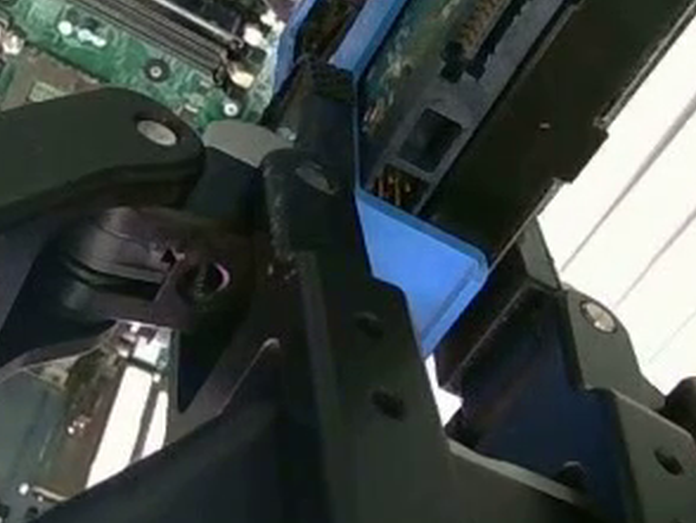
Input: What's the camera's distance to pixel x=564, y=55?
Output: roughly 11.8 centimetres
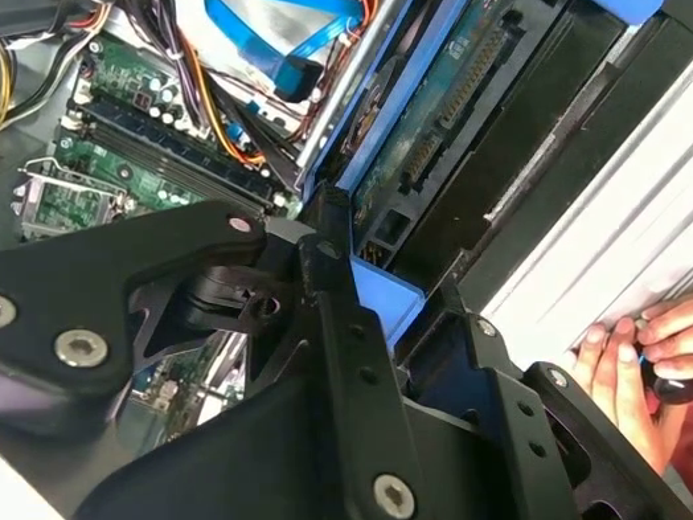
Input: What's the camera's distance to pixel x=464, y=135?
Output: roughly 12.1 centimetres
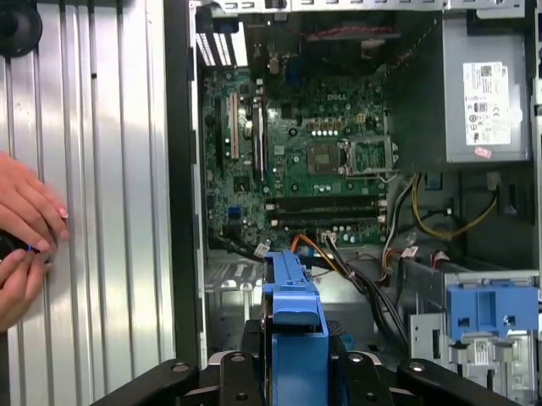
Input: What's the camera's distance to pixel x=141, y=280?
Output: roughly 47.4 centimetres
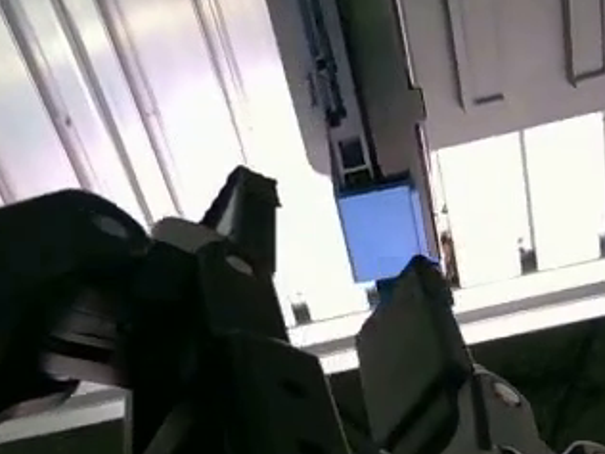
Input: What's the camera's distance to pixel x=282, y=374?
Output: roughly 9.1 centimetres
